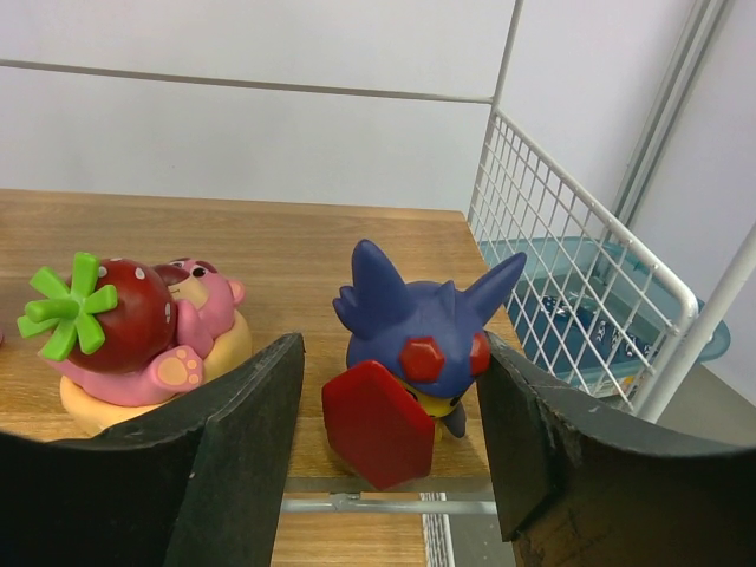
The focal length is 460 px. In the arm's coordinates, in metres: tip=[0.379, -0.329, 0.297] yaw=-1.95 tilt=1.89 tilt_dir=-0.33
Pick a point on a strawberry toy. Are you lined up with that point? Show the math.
Strawberry toy: pixel (111, 318)
Going straight down, the gripper lands at: (379, 397)
Error right in the image ≈ -0.070 m
Error up in the image ≈ -0.027 m (measured parallel to the ground, though from here the point appears above the landing spot)
Image right, in the arm's axes = (cos(yaw), sin(yaw)) = (cos(-1.95), sin(-1.95)) = (-0.370, -0.929)
Image up, in the arm's axes = (-sin(yaw), cos(yaw)) = (0.929, -0.370)
Move = error right * image right + error up * image up = -0.070 * (-0.370, -0.929) + (-0.027) * (0.929, -0.370) = (0.001, 0.075) m
New position = tip + move = (0.379, -0.329) + (0.001, 0.075) = (0.380, -0.254) m
Length of the move = sqrt(0.001^2 + 0.075^2) = 0.075 m
Lined up (within 0.02 m)? 0.075 >= 0.02, so no
